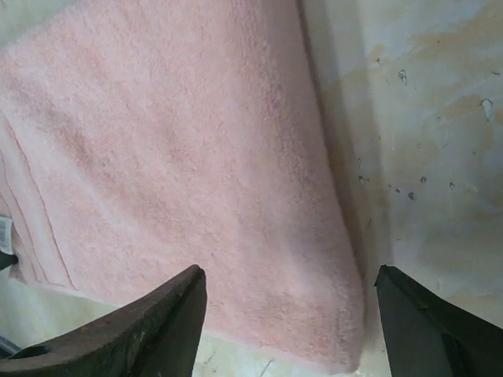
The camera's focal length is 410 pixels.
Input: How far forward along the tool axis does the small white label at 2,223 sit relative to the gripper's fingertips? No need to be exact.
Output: 0.14 meters
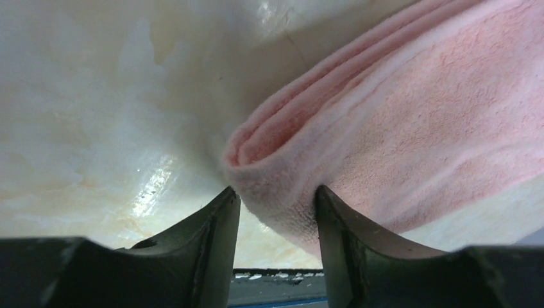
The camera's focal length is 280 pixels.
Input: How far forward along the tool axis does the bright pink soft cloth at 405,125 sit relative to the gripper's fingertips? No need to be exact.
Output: 0.02 meters
